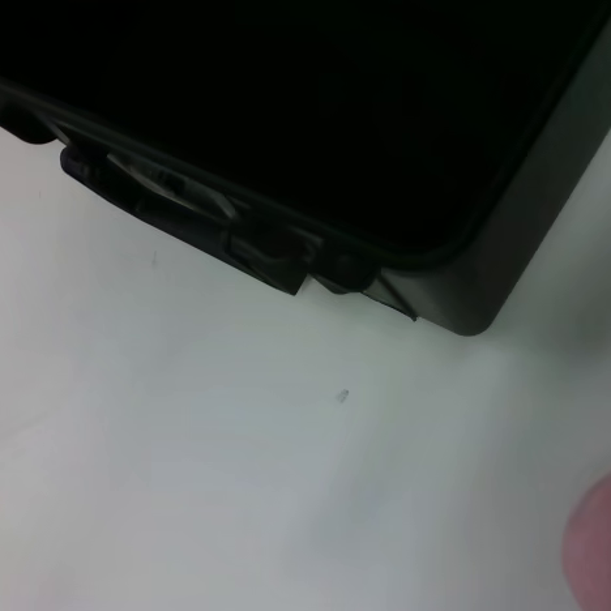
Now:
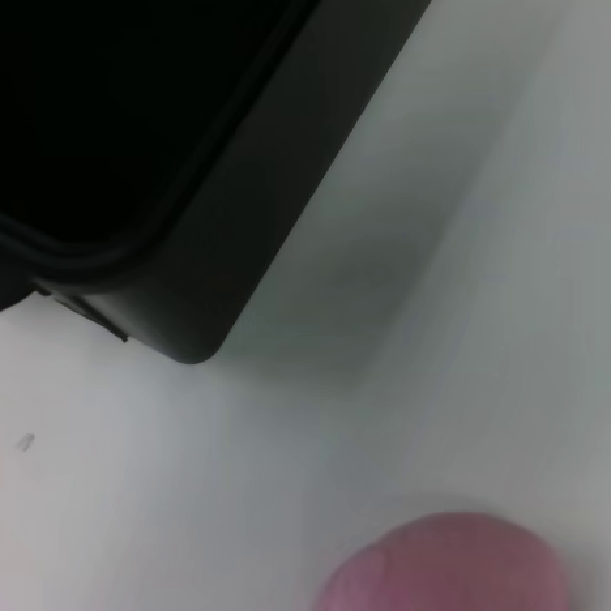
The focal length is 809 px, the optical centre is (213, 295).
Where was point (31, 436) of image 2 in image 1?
[344, 391]
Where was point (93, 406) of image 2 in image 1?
[388, 370]
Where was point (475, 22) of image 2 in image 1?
out of view
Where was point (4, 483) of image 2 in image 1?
[326, 423]
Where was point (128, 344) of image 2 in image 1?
[413, 324]
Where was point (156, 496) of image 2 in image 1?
[439, 435]
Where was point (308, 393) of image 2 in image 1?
[559, 360]
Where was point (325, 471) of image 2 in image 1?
[574, 419]
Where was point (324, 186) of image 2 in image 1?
[567, 201]
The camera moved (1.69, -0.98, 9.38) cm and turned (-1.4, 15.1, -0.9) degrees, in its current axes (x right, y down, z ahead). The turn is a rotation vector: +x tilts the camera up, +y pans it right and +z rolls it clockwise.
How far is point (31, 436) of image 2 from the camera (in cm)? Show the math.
Match in image 1: (344, 391)
Lens distortion: small
With the camera's turn undone = (344, 391) rotated by (1.4, -15.1, 0.9) degrees = (128, 371)
Parallax in x = 128 - 31 = 97 px
Pixels from centre = 128 - 213 = -85 px
Depth = (focal length · move right - pixels from centre · move ahead) / parallax = (809 · 1.69 - (-85) · 9.38) / 97 = (1367.21 - (-797.3)) / 97 = 2164.51 / 97 = 22.3 cm
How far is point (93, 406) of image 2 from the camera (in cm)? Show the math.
Match in image 1: (388, 370)
Lens distortion: small
With the camera's turn undone = (388, 370) rotated by (1.4, -15.1, 0.9) degrees = (171, 350)
Parallax in x = 171 - 93 = 78 px
Pixels from centre = 171 - 213 = -42 px
Depth = (focal length · move right - pixels from centre · move ahead) / parallax = (809 · 1.69 - (-42) · 9.38) / 78 = (1367.21 - (-393.96)) / 78 = 1761.17 / 78 = 22.6 cm
